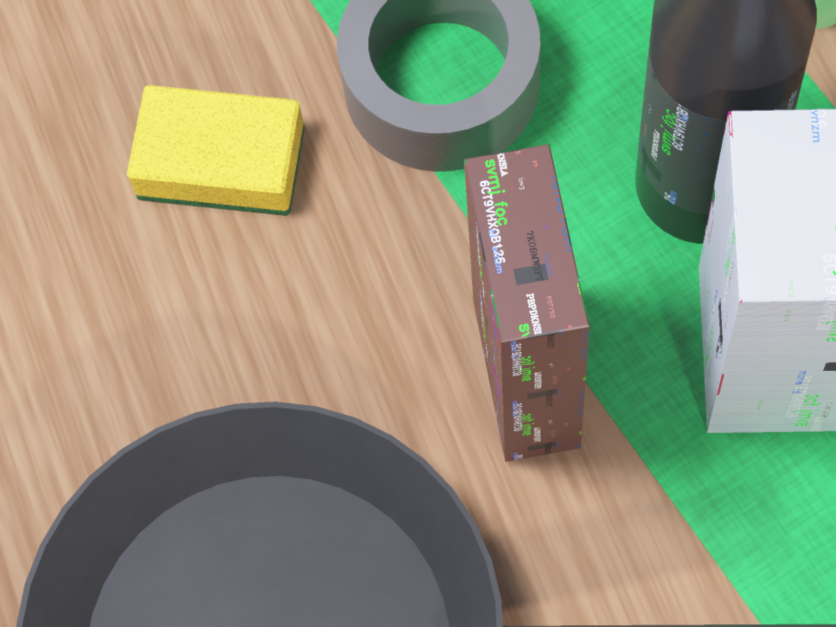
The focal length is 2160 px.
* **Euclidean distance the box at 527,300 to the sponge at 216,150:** 267 mm
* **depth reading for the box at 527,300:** 965 mm
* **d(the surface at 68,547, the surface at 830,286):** 404 mm
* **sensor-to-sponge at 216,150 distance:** 1164 mm
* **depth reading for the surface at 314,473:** 1121 mm
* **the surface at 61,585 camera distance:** 1085 mm
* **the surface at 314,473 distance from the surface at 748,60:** 317 mm
